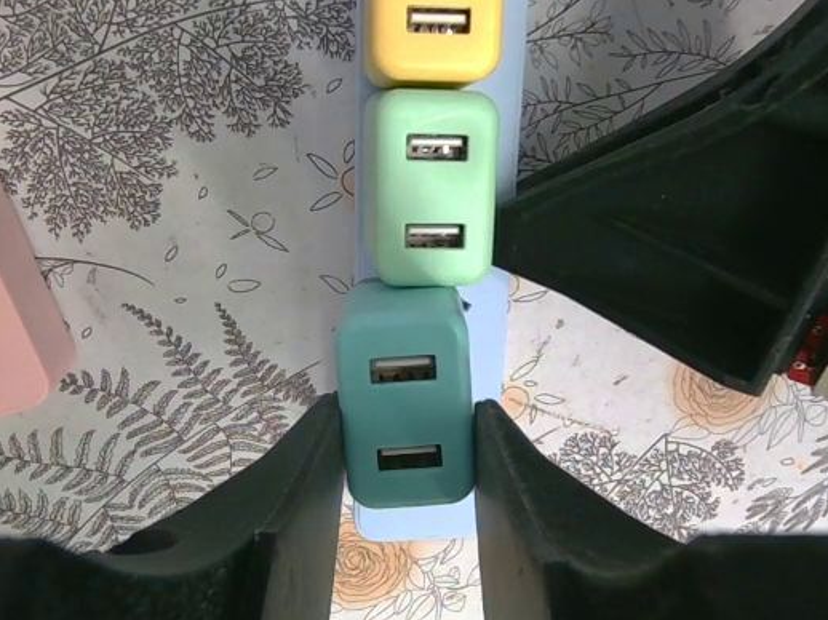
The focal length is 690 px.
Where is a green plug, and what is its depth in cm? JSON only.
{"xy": [429, 187], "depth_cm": 14.0}
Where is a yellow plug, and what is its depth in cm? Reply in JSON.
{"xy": [432, 5], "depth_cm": 13.1}
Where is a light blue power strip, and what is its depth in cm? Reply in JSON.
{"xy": [489, 309], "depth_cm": 19.7}
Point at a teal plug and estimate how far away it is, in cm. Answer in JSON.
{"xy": [408, 414], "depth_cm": 13.0}
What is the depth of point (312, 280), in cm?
21.7
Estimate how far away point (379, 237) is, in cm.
14.2
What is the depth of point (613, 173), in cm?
15.9
